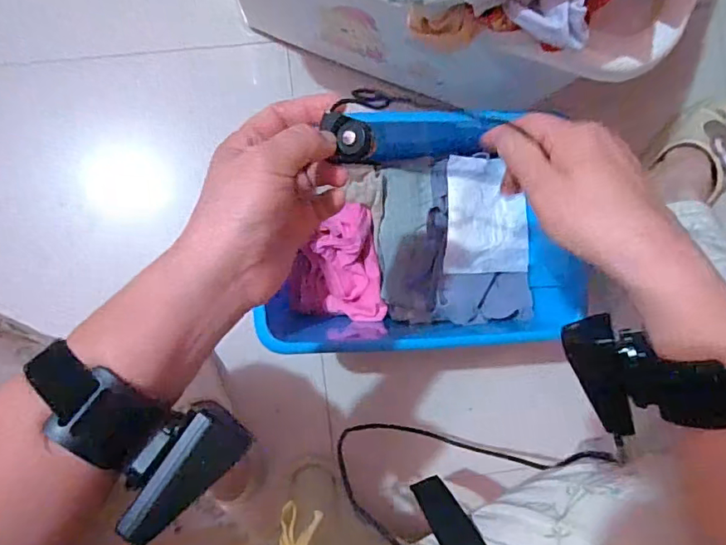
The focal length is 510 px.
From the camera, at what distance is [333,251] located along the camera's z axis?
60.5 centimetres

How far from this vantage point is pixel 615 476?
362 millimetres

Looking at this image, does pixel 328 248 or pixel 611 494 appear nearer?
pixel 611 494

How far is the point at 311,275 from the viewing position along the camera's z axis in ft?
1.986

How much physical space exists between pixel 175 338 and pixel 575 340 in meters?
0.237

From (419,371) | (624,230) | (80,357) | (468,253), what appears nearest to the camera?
(80,357)

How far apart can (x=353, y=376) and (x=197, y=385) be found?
20.9cm

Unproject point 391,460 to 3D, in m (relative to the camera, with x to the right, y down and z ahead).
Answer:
(0.036, 0.246, 0.675)

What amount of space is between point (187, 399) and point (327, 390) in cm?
19.2

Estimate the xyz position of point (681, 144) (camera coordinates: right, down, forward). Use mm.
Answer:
(398, -159, 661)

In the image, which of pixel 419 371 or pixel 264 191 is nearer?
pixel 264 191

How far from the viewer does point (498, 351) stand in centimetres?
68.1

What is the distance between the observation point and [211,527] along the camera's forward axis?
35.5 cm

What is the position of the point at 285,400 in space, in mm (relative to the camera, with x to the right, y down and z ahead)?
(-100, 162, 649)

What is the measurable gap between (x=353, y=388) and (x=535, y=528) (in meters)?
0.330

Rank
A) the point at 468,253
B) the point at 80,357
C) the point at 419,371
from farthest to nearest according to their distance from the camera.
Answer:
the point at 419,371, the point at 468,253, the point at 80,357

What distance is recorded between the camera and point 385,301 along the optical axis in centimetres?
60.6

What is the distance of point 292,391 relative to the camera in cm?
65.3

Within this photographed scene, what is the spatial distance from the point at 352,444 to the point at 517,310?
28.0cm

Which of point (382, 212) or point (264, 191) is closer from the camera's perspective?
point (264, 191)

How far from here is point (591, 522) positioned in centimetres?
35.2

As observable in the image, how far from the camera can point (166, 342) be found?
0.244 metres

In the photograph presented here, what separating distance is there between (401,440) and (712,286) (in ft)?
1.581
